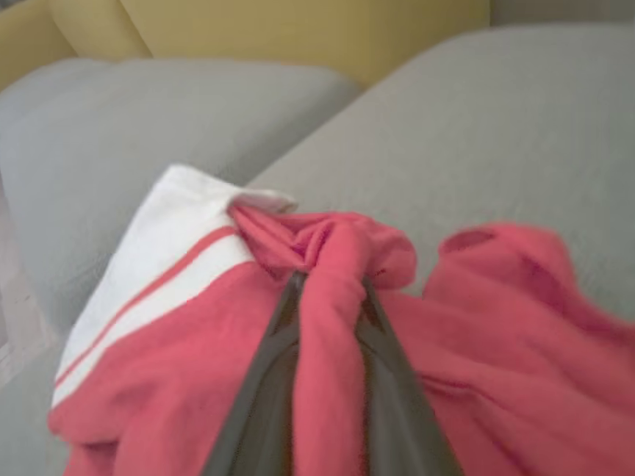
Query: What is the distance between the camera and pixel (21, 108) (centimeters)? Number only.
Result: 125.9
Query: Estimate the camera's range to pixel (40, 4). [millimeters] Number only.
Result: 1962
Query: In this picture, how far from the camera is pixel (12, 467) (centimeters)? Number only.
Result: 19.6
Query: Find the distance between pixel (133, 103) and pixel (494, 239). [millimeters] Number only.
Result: 764
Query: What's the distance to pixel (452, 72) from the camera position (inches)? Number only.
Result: 14.7
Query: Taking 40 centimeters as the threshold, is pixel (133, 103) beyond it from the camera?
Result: Yes.
